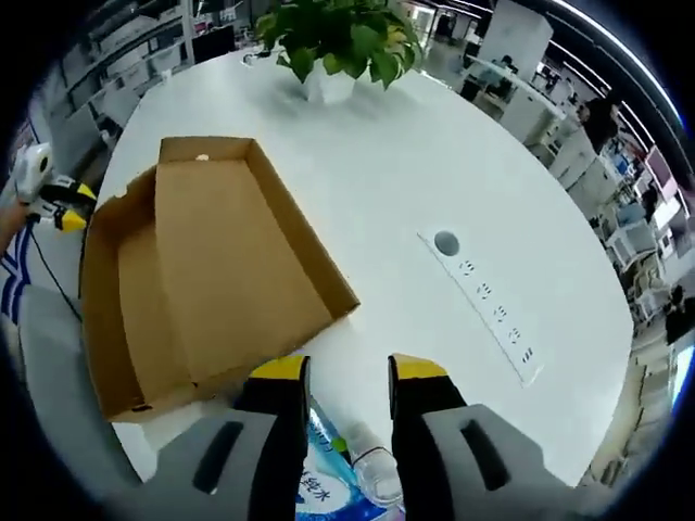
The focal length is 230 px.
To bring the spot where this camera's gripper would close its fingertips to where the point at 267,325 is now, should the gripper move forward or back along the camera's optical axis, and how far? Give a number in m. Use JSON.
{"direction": "forward", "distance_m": 0.059}

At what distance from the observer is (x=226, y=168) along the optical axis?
0.281 meters

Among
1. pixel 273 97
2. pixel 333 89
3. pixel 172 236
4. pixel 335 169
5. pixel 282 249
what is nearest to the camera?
pixel 172 236

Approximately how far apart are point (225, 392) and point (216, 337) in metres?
0.097

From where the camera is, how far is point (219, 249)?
20.6cm

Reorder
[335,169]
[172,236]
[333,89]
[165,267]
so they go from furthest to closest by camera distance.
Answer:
1. [333,89]
2. [335,169]
3. [172,236]
4. [165,267]

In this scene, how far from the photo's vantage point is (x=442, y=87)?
64.2cm

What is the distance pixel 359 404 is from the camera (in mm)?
203

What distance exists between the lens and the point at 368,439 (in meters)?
0.185

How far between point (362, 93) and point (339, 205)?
16.49 inches

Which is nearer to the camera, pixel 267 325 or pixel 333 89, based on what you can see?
pixel 267 325

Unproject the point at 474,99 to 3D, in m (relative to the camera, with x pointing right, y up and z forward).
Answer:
(1.930, 2.427, 2.516)

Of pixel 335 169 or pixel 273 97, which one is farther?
pixel 273 97

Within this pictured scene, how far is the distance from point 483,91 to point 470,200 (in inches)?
160.98

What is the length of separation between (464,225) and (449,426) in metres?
0.326

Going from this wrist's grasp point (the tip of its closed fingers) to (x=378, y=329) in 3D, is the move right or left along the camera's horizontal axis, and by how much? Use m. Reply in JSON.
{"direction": "right", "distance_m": 0.022}

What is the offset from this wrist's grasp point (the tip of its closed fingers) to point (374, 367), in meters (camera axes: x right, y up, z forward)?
(0.016, -0.063, 0.096)

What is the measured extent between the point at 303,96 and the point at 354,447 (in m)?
0.695

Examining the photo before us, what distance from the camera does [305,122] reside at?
1.358 ft

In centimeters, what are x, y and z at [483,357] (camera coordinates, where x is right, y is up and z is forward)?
(17.1, -12.8, 23.3)

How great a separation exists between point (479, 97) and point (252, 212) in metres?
4.129

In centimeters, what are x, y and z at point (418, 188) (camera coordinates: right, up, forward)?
(11.3, 11.1, 34.9)

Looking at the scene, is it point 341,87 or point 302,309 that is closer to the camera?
point 302,309

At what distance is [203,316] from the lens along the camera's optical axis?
15.8 cm

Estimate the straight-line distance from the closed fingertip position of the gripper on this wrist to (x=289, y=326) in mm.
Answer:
96

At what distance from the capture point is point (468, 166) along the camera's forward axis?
1.309 feet

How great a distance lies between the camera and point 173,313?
0.469 ft
